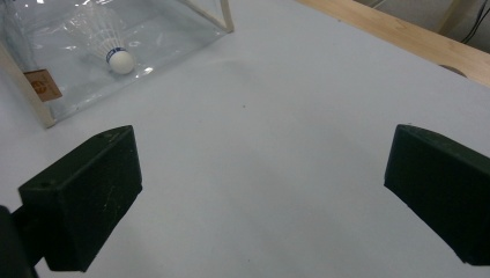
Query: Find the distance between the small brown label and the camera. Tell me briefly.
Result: Depth: 9.1in.
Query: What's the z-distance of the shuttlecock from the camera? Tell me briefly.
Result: About 12.5in.
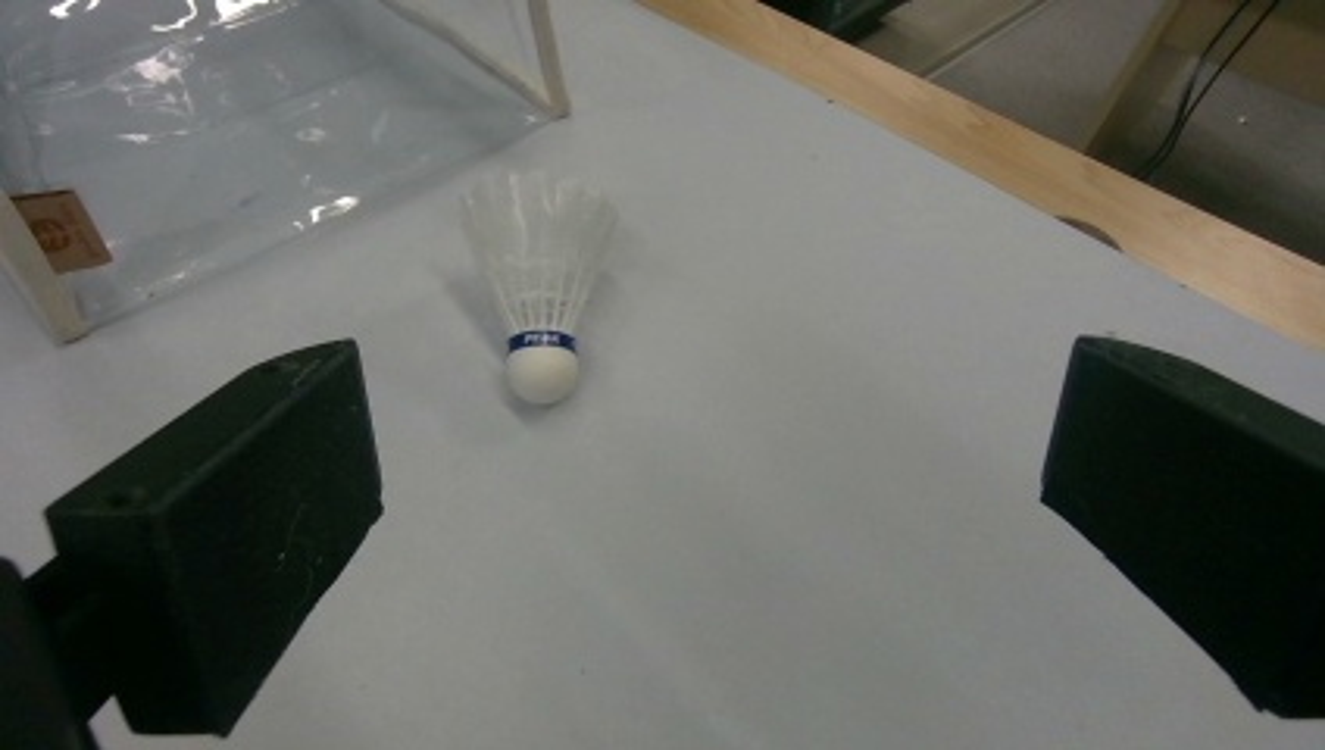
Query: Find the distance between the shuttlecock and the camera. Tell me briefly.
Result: Depth: 10.9in.
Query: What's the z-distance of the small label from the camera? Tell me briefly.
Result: About 9.4in.
